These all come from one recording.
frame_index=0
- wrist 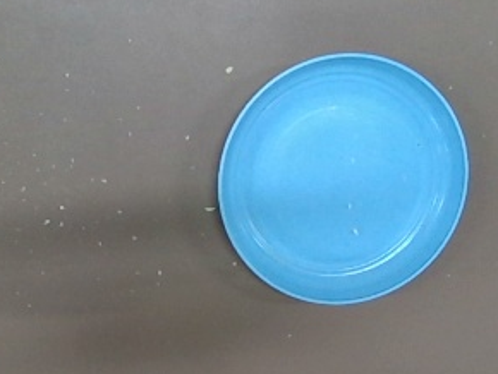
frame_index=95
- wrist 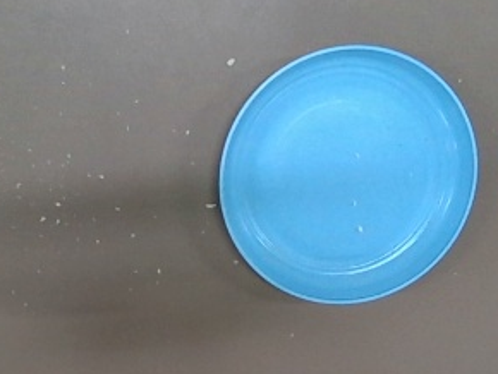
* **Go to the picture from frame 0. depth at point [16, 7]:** 50.0 centimeters
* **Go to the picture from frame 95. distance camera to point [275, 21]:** 50.8 centimeters
